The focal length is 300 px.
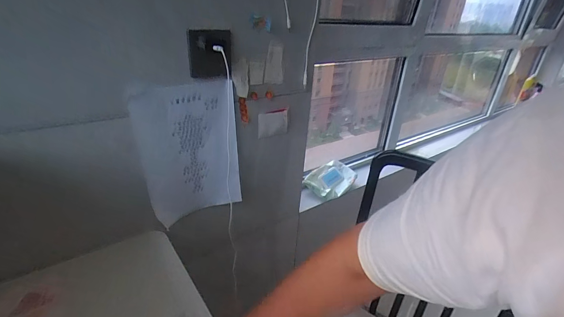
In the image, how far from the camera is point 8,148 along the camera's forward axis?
0.480 m

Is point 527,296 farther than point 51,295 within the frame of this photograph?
No

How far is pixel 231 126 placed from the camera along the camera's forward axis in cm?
68.5

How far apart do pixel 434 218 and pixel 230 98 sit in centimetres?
51.8

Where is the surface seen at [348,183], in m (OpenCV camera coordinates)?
(0.245, 0.093, 1.081)

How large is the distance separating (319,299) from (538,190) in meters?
0.258

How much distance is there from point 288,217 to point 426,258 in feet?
2.382

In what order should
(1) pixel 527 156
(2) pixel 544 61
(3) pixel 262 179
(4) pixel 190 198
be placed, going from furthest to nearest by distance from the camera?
(2) pixel 544 61 → (3) pixel 262 179 → (4) pixel 190 198 → (1) pixel 527 156

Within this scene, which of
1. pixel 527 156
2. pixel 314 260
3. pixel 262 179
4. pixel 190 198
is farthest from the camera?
pixel 262 179

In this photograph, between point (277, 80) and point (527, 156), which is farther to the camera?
point (277, 80)

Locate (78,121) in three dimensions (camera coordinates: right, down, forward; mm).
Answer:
(-352, -64, 510)

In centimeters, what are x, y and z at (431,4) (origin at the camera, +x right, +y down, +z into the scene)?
(53.6, -55.4, 106.4)

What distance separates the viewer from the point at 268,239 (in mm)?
916

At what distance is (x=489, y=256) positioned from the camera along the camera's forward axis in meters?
0.182

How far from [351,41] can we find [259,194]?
2.012 feet

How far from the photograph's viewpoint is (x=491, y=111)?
1.920 meters

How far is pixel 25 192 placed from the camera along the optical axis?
1.707 ft

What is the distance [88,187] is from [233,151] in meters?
0.300

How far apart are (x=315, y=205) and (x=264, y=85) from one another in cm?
48.2

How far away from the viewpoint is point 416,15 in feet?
3.412

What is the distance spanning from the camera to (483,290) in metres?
0.201

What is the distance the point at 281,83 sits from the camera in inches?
27.83

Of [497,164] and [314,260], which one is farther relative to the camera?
[314,260]
